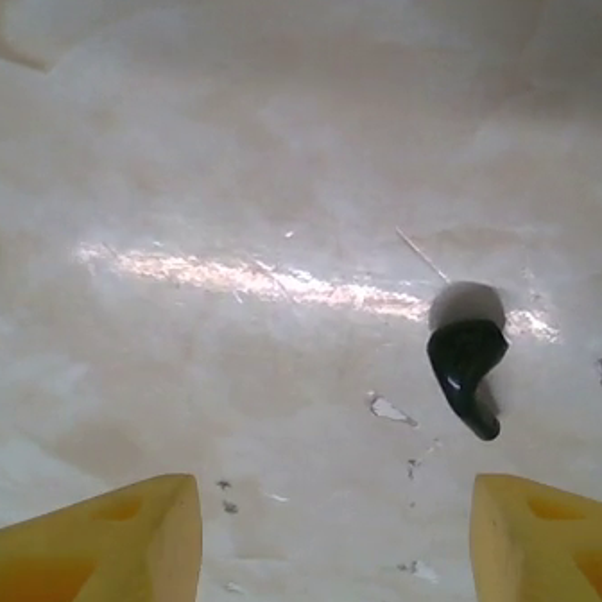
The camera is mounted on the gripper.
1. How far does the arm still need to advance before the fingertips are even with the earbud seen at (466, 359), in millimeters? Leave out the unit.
48
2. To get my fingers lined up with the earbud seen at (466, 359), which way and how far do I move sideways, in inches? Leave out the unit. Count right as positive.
1.0
